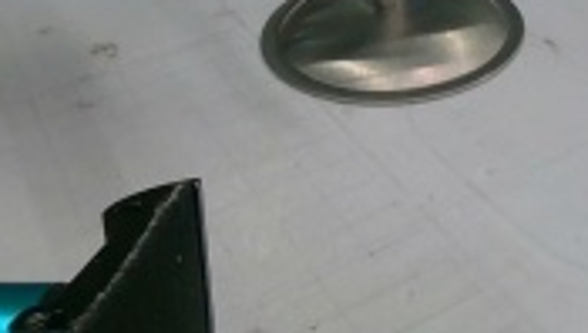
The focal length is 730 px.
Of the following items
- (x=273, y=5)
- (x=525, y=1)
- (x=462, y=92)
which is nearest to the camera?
(x=462, y=92)

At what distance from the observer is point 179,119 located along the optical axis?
37.9cm

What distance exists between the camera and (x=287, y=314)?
27.0 centimetres

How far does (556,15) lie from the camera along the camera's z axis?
40.8 centimetres

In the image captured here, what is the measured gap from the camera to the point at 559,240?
0.277 meters

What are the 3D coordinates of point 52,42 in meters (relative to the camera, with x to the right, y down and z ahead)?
(-0.143, -0.074, 0.463)

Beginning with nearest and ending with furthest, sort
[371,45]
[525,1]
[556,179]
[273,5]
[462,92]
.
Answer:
1. [556,179]
2. [462,92]
3. [371,45]
4. [525,1]
5. [273,5]

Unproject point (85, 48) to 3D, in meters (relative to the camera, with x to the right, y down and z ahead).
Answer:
(-0.120, -0.069, 0.450)

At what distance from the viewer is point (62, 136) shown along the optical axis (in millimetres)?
383

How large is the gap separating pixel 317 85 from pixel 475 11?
0.341ft

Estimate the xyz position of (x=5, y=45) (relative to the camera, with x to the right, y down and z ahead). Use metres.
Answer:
(-0.171, -0.072, 0.466)

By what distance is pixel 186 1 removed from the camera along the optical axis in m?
0.480

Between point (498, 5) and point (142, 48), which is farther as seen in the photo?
point (142, 48)

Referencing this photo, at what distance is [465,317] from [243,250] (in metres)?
0.095

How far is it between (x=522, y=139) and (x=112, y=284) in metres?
0.282

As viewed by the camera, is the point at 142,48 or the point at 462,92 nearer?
the point at 462,92

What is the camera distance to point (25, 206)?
343 millimetres

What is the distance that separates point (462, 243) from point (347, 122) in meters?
0.099

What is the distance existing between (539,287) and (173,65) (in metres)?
0.246

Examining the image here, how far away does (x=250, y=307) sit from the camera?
275mm

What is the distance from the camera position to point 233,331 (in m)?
0.268

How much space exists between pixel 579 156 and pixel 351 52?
0.137 metres

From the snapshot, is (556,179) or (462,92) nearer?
(556,179)
